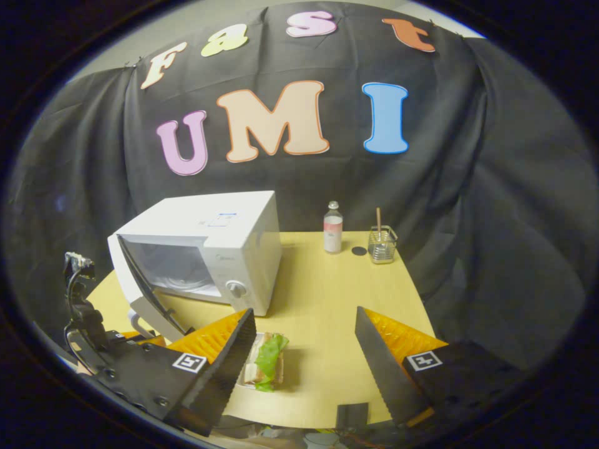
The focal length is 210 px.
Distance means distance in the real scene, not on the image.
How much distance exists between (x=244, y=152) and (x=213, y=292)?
0.514 m

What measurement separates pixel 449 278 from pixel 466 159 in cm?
61.5

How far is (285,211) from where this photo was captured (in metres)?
0.749

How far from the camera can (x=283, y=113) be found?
54.6 centimetres

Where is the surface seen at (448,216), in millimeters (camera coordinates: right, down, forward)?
(627, -43, 671)

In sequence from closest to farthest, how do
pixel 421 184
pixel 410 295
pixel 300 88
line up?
pixel 410 295, pixel 300 88, pixel 421 184

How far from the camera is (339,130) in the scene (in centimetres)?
56.2

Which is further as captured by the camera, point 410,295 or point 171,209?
point 171,209

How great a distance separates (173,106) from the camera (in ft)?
1.790

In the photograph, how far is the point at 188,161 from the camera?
677 millimetres

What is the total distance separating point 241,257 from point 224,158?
50.1 cm

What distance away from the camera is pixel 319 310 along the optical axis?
1.444 feet

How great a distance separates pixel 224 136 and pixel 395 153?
591 mm

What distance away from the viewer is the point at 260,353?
0.843ft

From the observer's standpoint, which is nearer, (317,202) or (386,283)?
(386,283)

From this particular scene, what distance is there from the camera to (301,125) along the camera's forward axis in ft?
1.860

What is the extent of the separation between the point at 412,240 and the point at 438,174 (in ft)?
1.082

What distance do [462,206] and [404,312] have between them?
1.903 ft

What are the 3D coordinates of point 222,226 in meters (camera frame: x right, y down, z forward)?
(-0.154, 0.003, 0.380)

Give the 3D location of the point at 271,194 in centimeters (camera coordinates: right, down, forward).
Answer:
(-7.7, -9.1, 53.4)

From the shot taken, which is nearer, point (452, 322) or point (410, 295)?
point (410, 295)

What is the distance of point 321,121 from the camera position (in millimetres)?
552

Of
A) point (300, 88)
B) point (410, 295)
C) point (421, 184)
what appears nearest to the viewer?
point (410, 295)
